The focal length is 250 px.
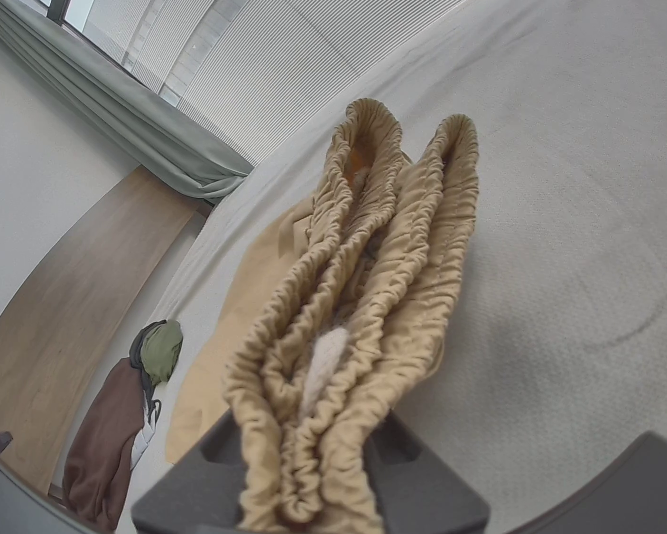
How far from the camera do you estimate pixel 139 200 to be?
90.9cm

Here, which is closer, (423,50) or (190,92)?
(423,50)

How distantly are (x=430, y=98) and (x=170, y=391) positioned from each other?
52.1 centimetres

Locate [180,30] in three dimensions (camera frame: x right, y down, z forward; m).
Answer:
(-0.654, -1.039, 0.659)

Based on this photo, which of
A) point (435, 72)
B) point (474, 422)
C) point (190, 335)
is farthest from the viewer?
point (190, 335)

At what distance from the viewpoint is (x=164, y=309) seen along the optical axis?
0.63 meters

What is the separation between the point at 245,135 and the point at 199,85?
0.34 m

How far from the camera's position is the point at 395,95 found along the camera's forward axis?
32.2 centimetres

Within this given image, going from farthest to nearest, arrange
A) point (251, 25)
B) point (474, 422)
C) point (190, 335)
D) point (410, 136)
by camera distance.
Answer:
point (251, 25) > point (190, 335) > point (410, 136) > point (474, 422)

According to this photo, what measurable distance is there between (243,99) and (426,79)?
38.63 inches

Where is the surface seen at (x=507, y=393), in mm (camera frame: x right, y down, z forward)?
(63, 46, 74)

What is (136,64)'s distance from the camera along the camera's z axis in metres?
0.74

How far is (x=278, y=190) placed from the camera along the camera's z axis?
1.423ft

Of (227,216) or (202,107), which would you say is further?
(202,107)

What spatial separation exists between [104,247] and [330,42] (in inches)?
48.79

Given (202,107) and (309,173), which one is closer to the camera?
(309,173)

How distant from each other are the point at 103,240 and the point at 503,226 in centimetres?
118.7

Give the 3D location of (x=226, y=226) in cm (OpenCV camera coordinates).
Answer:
(-30.5, -11.3, 65.5)

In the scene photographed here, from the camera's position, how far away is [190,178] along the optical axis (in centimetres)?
102.6

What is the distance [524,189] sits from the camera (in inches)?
4.31

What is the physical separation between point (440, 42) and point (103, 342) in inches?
49.94

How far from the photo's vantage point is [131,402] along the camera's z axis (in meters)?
0.30

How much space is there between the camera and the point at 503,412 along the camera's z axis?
7.2cm
